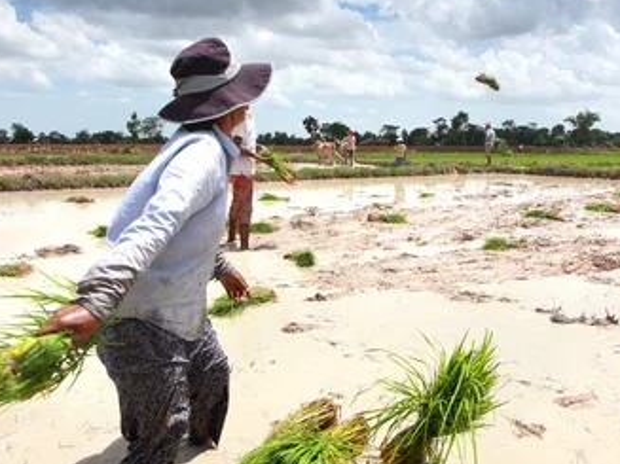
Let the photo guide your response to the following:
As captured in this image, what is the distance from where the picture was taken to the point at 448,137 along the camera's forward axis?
5784 cm

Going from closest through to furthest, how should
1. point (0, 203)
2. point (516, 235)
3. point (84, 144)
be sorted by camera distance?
point (516, 235)
point (0, 203)
point (84, 144)

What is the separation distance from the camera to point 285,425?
269 cm

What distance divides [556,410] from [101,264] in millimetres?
2590

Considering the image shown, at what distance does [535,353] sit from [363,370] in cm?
126

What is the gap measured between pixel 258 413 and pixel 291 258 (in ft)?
12.9

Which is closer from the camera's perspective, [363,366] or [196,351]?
[196,351]

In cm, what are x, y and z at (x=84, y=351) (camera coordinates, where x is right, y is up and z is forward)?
(-82, -44, 219)

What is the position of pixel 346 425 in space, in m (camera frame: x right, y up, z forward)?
(0.17, -0.91, 2.71)

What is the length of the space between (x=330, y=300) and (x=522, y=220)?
21.3 feet

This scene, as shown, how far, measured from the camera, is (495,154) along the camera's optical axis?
37.5m

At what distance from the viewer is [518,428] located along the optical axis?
2.98 m

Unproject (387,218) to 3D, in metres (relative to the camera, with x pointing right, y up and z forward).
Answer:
(1.45, 0.24, 10.58)

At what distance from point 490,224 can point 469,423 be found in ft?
27.5

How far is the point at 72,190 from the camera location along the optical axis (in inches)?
712

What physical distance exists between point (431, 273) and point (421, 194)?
10255 millimetres

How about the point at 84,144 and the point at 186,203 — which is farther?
the point at 84,144

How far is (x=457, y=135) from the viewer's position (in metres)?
57.0

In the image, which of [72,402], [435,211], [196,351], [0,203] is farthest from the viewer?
[0,203]

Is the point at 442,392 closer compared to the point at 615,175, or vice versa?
the point at 442,392

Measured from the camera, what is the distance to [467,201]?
47.7 feet

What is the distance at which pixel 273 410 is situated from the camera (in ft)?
10.9

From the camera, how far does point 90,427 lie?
323cm
